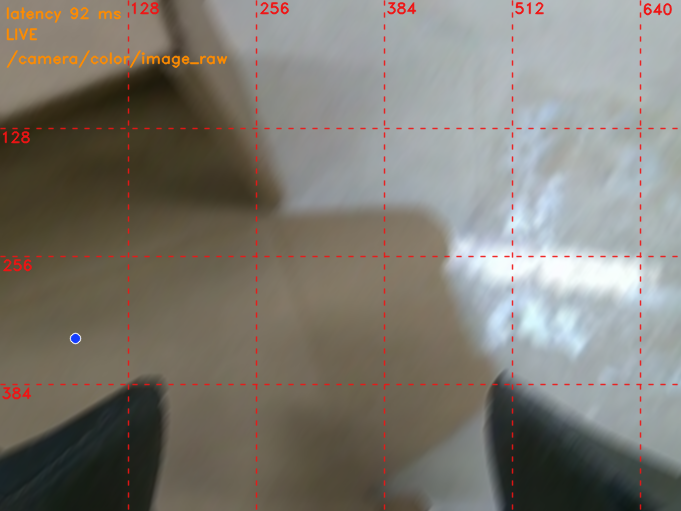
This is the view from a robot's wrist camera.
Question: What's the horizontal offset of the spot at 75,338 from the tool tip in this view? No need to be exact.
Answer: Left by 0.08 meters

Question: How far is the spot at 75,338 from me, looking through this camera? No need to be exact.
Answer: 0.21 meters

